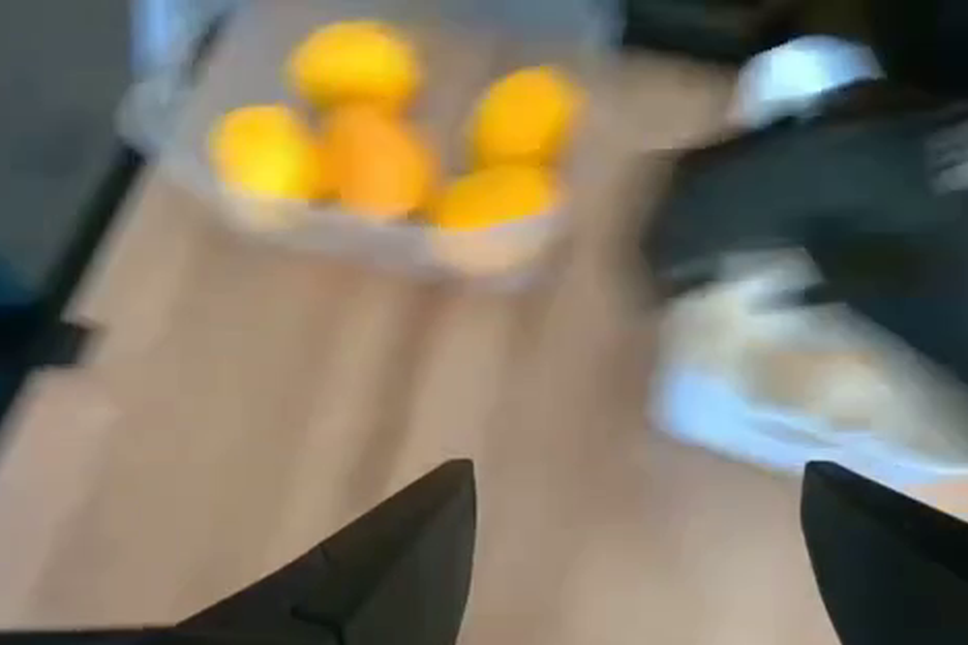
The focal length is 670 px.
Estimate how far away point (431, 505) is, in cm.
8.5
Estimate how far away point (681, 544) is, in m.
0.311
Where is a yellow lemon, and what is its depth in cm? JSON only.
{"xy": [354, 63], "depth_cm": 33.0}
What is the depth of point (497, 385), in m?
0.332
